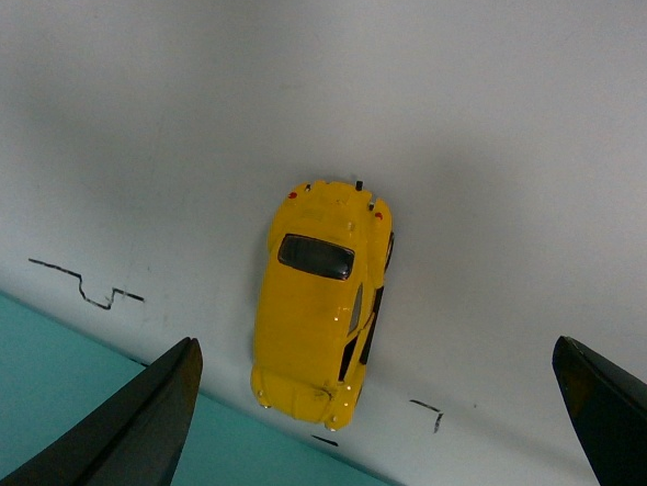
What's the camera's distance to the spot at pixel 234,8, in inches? Around 6.4 in
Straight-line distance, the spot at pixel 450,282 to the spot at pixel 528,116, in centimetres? Around 6.6 cm
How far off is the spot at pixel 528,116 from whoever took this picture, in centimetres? Around 14.6 cm
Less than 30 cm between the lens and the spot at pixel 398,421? Yes
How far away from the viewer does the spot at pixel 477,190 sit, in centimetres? Around 15.8 cm
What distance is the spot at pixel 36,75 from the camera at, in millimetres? Around 196 mm
